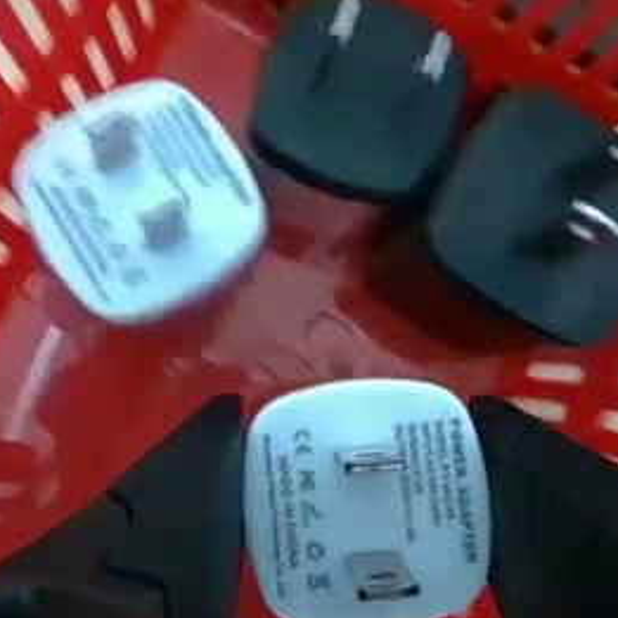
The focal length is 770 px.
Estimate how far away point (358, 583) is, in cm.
9.2
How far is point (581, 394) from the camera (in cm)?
11.7
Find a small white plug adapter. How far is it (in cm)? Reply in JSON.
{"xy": [138, 192], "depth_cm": 10.3}
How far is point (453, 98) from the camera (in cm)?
10.8
